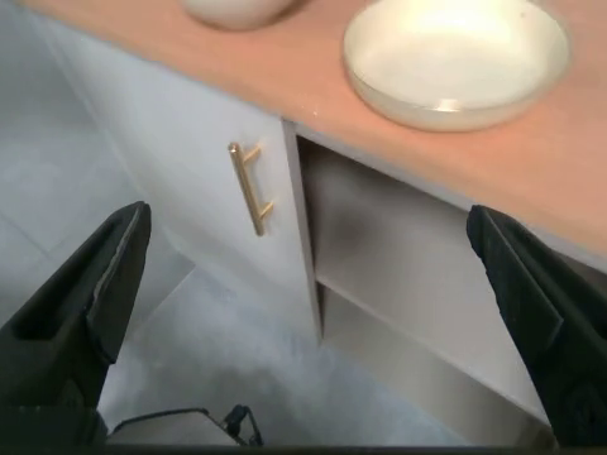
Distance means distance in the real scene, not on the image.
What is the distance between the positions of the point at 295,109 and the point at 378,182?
391 mm

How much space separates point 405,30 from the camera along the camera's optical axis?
322mm

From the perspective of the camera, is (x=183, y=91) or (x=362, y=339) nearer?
(x=183, y=91)

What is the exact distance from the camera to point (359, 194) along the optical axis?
671 millimetres

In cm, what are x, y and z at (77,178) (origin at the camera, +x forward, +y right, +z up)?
(72.9, -41.0, 8.8)

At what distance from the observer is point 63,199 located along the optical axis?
2.374 feet

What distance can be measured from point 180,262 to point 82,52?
63.0 cm

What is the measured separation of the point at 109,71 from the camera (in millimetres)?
509

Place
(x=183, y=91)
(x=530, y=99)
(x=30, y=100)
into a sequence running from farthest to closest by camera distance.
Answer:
(x=30, y=100) > (x=183, y=91) > (x=530, y=99)

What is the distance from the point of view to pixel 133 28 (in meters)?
0.398

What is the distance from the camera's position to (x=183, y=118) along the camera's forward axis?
0.472 m

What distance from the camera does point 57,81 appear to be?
627mm

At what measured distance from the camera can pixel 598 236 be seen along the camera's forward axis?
22.5 centimetres

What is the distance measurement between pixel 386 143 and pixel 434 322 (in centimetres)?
36.3

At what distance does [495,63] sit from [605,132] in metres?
0.087

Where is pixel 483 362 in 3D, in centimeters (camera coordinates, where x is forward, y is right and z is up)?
(52.9, 22.4, -16.8)

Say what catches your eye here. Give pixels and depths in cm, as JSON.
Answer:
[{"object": "gold handle", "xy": [249, 187], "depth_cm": 44.9}, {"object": "shallow cream dish", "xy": [454, 57], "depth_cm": 31.2}]

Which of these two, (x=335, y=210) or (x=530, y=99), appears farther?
(x=335, y=210)
